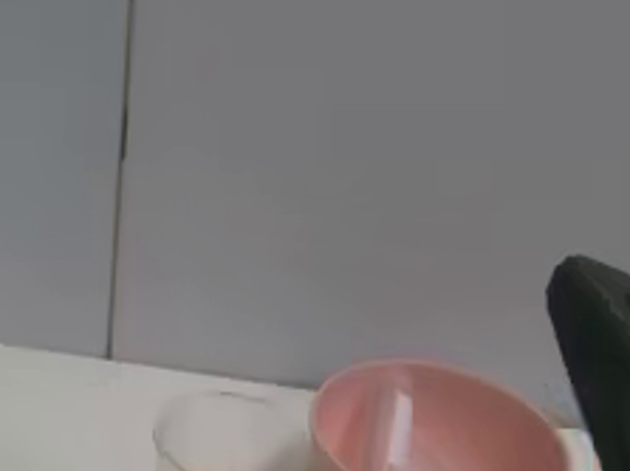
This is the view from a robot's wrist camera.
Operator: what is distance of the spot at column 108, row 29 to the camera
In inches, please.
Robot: The camera is 22.9 in from the spot at column 108, row 29.
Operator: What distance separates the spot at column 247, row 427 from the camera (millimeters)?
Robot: 497 mm.
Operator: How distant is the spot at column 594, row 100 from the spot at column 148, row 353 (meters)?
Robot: ~0.347 m
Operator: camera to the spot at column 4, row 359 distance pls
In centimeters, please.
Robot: About 66.5 cm.
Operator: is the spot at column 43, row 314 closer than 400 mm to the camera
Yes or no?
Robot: no
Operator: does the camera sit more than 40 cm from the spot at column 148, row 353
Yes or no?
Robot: yes
